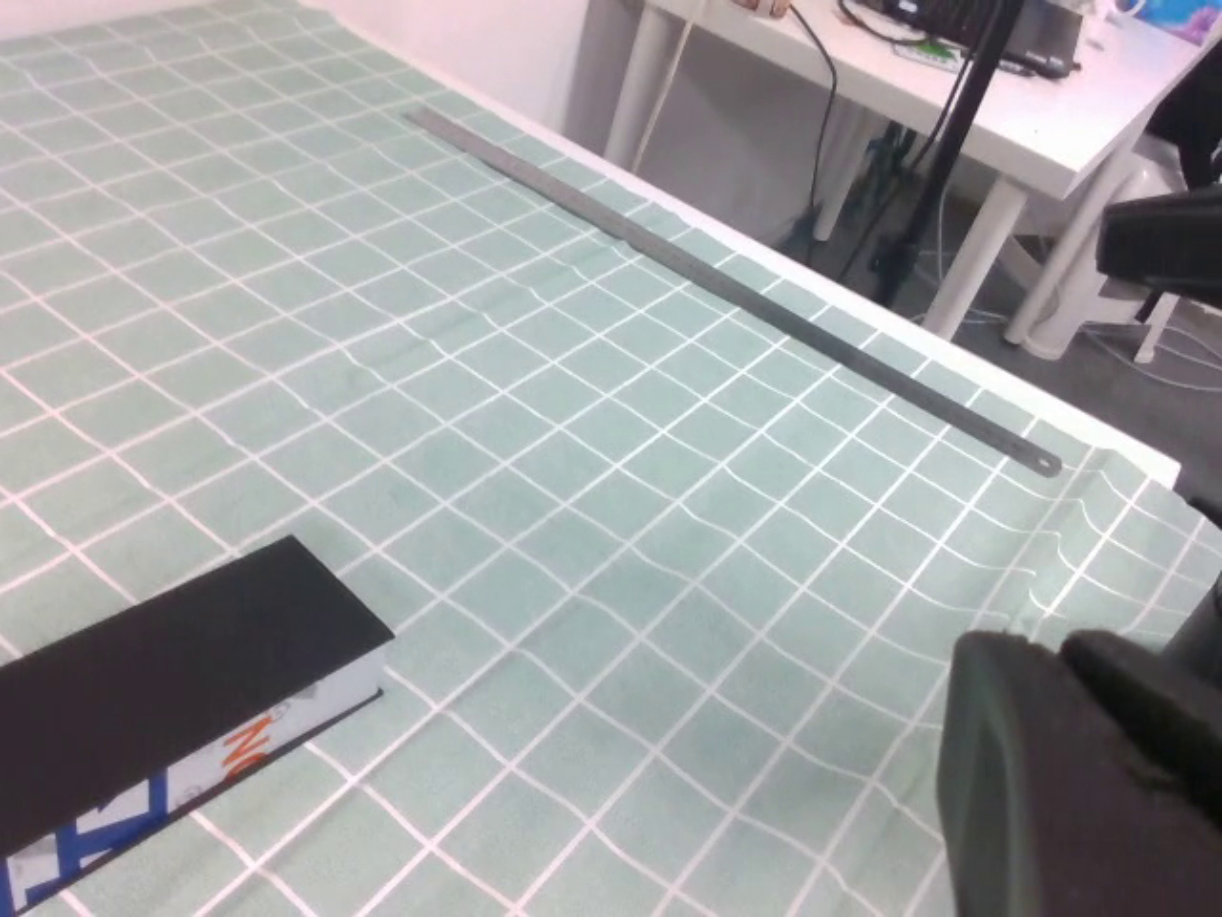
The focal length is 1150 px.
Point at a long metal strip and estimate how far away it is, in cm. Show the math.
Location: (726, 287)
Opposite edges: (414, 111), (1059, 473)
Size in the image = √((1059 − 414)² + (473 − 111)²) = 740 px
True size ≈ 48.9 cm
Depth = focal length × true size / size in the image = 1150 × 48.9 / 740 = 76.0 cm
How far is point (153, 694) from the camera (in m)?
0.386
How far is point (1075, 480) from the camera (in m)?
0.647
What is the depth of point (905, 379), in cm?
68.8
